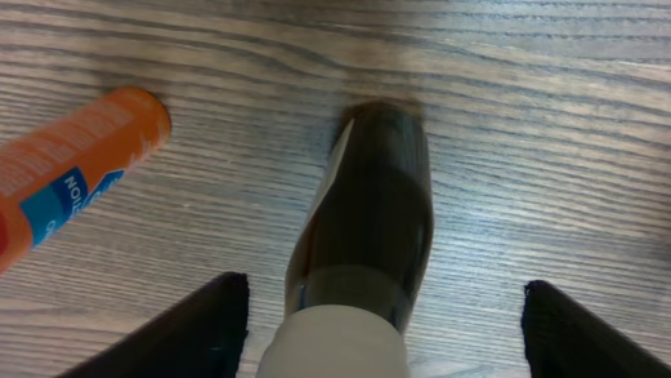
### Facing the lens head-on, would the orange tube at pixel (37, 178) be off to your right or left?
right

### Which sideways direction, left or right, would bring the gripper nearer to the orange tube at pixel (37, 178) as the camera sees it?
left

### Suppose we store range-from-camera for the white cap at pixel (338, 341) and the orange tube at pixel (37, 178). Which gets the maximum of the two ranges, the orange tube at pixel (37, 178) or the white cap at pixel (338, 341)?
the orange tube

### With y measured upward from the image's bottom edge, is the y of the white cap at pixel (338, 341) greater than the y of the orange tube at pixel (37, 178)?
no

